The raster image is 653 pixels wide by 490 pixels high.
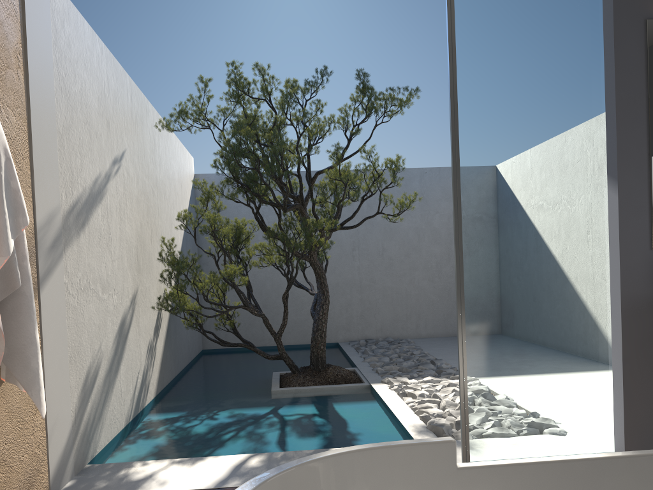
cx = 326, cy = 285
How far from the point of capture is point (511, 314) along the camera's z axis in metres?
3.22

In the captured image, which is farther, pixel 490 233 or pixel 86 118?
pixel 86 118

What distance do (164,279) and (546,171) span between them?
3354 mm

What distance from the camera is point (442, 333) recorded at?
9191 millimetres

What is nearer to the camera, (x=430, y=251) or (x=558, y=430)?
(x=558, y=430)

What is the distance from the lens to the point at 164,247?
6.33 meters

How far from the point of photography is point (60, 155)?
3397 mm

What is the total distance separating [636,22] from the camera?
3.12 m

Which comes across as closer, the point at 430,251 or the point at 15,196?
the point at 15,196

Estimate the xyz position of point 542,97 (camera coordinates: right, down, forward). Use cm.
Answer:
(123, -107, 320)

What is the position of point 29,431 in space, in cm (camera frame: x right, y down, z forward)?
(-149, 73, 283)

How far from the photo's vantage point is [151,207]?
18.9ft

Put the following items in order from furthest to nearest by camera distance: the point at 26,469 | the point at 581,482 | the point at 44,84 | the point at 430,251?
1. the point at 430,251
2. the point at 44,84
3. the point at 26,469
4. the point at 581,482

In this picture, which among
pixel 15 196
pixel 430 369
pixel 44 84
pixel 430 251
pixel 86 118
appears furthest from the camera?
pixel 430 251

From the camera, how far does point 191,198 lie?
8.43m

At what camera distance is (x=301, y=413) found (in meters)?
4.87

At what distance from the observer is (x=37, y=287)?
3.01 m

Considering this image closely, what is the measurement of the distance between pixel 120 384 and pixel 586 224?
11.5 feet

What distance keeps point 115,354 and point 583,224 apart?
3.38 metres

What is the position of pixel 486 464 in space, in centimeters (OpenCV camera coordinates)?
(43, 48, 151)

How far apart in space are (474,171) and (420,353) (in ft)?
15.1

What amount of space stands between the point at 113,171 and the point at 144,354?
170cm

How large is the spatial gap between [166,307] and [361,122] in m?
2.57
